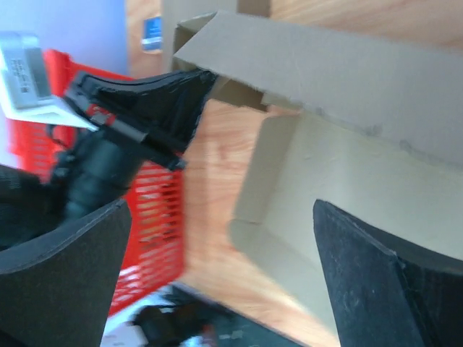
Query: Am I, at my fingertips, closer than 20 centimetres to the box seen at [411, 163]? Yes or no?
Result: No
